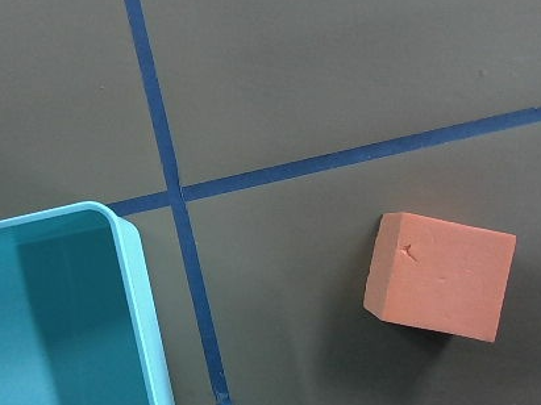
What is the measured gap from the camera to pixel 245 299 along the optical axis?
39.3 cm

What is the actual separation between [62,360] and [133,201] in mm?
113

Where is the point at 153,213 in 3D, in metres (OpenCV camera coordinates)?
(-0.076, 0.007, 0.392)

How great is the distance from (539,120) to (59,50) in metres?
0.309

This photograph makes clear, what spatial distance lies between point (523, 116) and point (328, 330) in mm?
184

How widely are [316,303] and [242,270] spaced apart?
0.052 metres

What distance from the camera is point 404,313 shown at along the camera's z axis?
1.104 ft

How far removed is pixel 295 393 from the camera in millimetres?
393

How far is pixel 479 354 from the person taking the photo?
0.399 metres

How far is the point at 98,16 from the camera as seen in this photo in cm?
39.3

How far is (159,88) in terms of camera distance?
1.292 feet

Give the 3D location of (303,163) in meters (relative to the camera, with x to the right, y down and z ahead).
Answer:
(0.021, -0.025, 0.397)

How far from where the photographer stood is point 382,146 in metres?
0.399

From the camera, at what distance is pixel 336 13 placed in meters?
0.400

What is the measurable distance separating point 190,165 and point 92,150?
64mm

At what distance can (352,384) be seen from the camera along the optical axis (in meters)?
0.395

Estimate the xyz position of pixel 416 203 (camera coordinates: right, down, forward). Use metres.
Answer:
(0.093, 0.001, 0.399)

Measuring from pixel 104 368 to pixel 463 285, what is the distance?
225 mm
